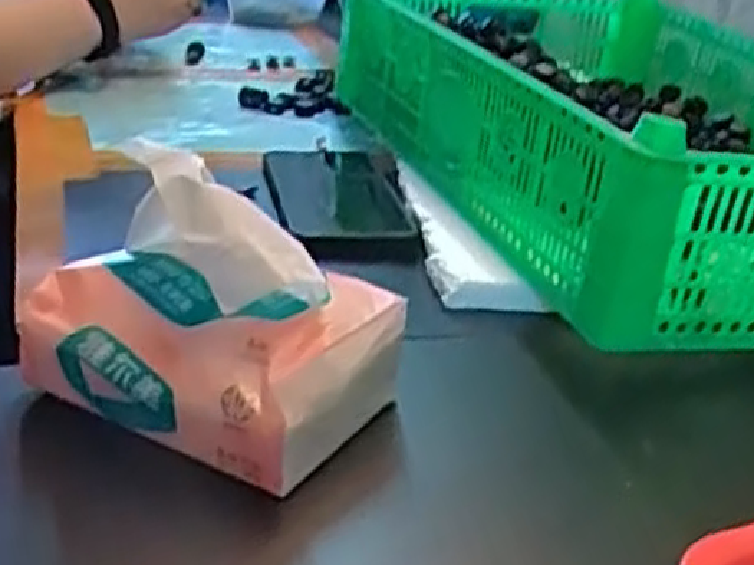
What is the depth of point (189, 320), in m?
0.393
